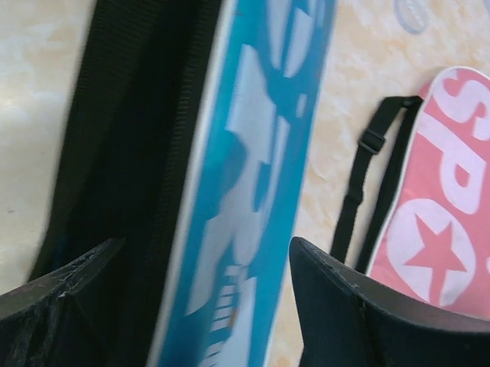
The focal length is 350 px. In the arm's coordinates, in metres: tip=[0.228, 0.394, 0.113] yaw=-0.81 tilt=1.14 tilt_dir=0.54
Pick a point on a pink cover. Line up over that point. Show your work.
Pink cover: pixel (461, 249)
Where the gripper would land: (146, 257)
Offset right in the picture ≈ 0.285 m
Offset up in the picture ≈ 0.011 m
Picture right, in the arm's axes = (cos(yaw), sin(yaw)) = (cos(-0.81), sin(-0.81)) = (0.689, -0.724)
Picture up, in the arm's axes = (-sin(yaw), cos(yaw)) = (0.724, 0.689)
Move = offset right × picture right + offset up × picture up = 0.285 × (0.689, -0.724) + 0.011 × (0.724, 0.689) = (0.204, -0.199) m
Goal = tip + move = (0.228, 0.394) + (0.204, -0.199) = (0.432, 0.195) m
Length of the move = √(0.204² + (-0.199)²) = 0.285 m
Lined up before the move (within 0.02 m)? 0.285 ≥ 0.02, so no
